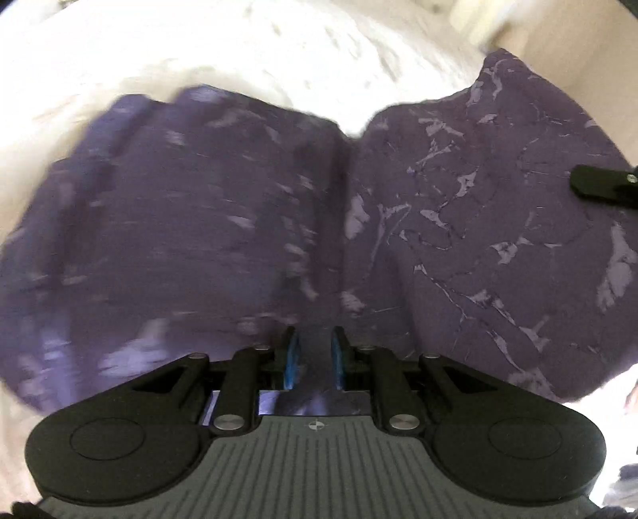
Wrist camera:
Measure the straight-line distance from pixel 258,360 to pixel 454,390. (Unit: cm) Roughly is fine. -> 6
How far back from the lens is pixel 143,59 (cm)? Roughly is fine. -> 27
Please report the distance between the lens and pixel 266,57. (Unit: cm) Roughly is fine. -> 35
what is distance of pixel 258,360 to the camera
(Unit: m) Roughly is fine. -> 0.09
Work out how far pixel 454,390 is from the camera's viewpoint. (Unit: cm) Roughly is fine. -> 7
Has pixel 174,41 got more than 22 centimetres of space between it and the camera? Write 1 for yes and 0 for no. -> 1
